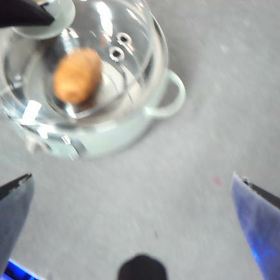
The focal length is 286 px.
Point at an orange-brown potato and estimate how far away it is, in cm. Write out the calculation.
Position in the image: (77, 76)
Edge pixels: (75, 104), (79, 49)
Size in the image = √((79 − 75)² + (104 − 49)²) = 55 px
Actual size ≈ 8.2 cm
Distance from the camera = focal length × actual size ÷ size in the image = 286 × 8.2 ÷ 55 = 42.6 cm
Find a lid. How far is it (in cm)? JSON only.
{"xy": [134, 19], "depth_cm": 42.9}
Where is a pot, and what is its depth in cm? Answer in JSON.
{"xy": [146, 117], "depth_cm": 41.2}
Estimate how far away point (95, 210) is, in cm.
9.4
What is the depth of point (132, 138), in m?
0.46
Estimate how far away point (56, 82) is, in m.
0.41
